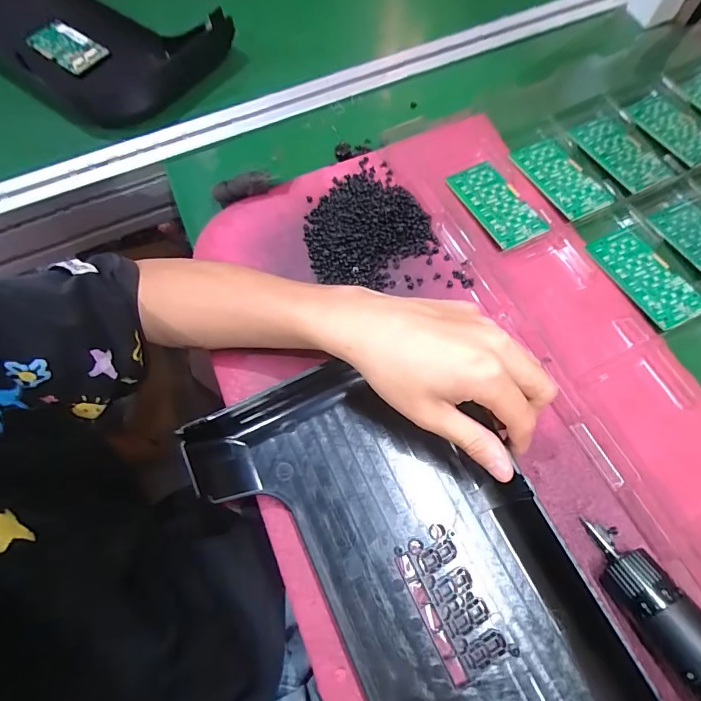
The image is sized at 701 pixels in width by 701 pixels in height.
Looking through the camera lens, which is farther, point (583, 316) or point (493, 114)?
point (493, 114)

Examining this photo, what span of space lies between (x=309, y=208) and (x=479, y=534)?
30.2 cm

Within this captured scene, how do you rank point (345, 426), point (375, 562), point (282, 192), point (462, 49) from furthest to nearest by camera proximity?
point (462, 49)
point (282, 192)
point (345, 426)
point (375, 562)

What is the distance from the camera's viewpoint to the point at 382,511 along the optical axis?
0.957ft

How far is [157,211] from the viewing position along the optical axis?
49.0 centimetres

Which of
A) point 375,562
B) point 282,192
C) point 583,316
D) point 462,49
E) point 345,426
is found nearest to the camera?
point 375,562

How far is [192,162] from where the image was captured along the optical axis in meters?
0.443

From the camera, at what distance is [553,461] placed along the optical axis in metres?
0.306

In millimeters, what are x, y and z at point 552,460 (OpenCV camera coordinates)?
(145, 79, 307)

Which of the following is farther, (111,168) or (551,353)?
(111,168)

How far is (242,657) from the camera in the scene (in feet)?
1.329

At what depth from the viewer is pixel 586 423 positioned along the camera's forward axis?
0.315 meters

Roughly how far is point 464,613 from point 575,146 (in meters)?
0.413

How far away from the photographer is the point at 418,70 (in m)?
0.487

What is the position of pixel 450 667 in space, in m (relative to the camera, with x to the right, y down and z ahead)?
(0.060, 0.191, 0.258)

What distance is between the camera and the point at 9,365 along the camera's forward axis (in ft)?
0.869

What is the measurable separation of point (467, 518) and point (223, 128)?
0.443m

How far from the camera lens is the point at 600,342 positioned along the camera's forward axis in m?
0.336

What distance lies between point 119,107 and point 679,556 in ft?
2.057

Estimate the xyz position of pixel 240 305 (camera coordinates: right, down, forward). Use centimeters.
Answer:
(-7.3, -2.9, 28.2)

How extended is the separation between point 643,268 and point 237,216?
0.355m

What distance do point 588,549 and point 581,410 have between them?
0.313 ft

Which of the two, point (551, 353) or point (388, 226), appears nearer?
point (551, 353)
